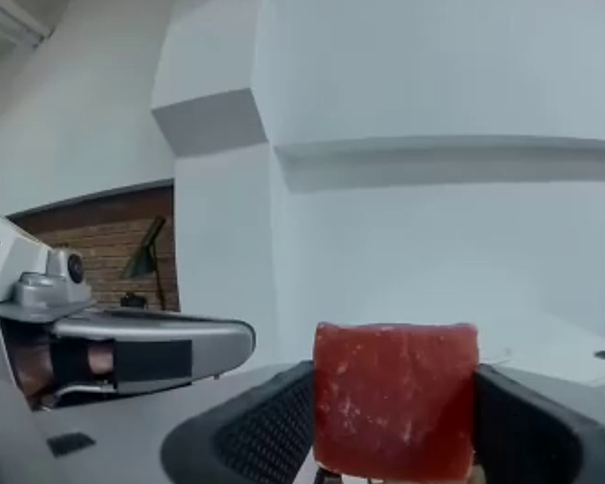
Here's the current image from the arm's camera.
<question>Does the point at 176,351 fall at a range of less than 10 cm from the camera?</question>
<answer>No</answer>
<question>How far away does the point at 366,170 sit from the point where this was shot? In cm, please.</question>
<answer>104.1 cm or so.</answer>
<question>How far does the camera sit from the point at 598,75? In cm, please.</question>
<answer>Roughly 59.6 cm.</answer>
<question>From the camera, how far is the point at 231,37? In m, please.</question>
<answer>0.851 m from the camera.</answer>
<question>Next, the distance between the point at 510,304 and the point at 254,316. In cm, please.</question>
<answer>Just about 97.5 cm.</answer>
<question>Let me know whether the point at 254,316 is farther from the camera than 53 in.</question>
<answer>No</answer>
